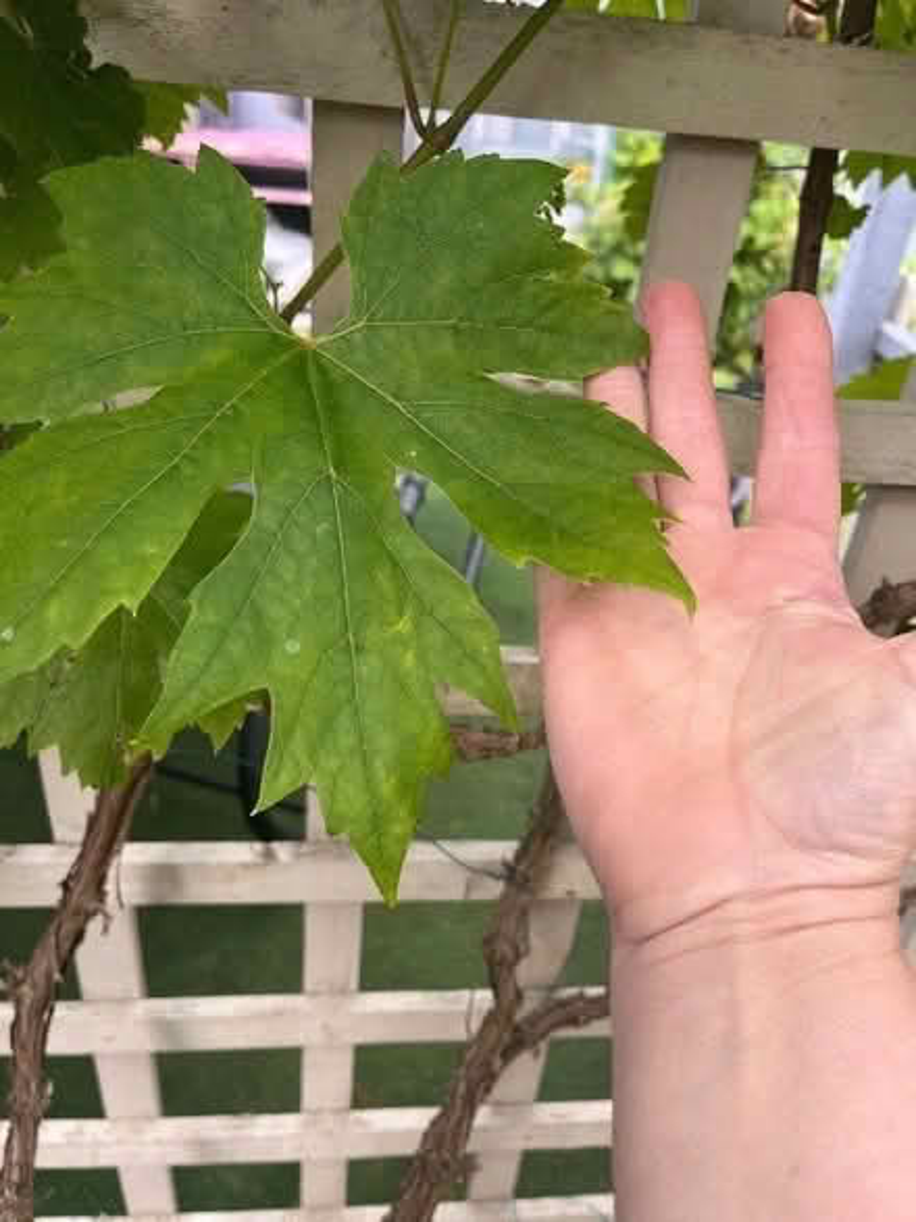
Estimate the camera's range to the brown vine branch at (494, 1025).
(a) 596 mm
(b) 1466 mm
(c) 380 mm
(d) 935 mm
a
